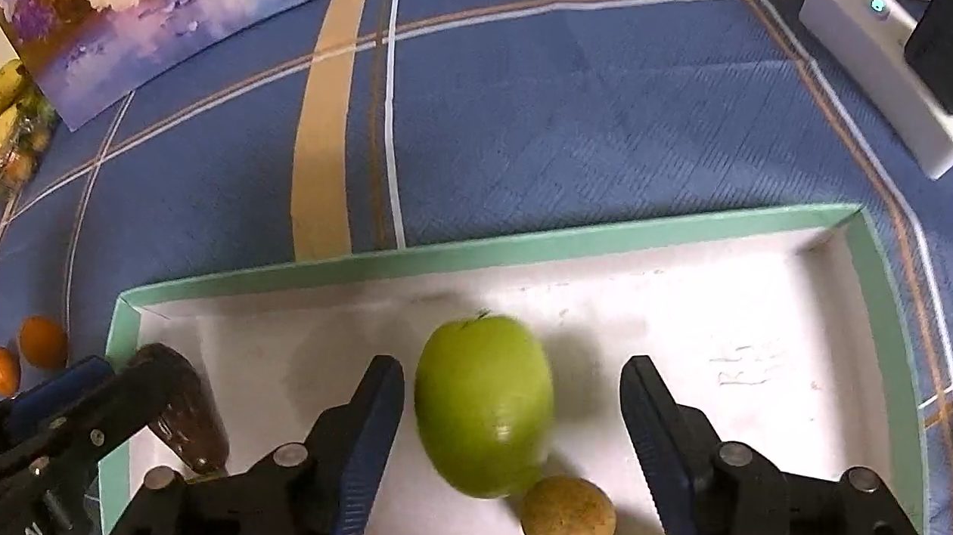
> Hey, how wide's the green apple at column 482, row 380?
Around 3.6 centimeters, I'd say.
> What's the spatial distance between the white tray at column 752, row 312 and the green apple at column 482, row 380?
Roughly 9.3 centimeters in a straight line.
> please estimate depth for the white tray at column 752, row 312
Approximately 14.0 centimeters.
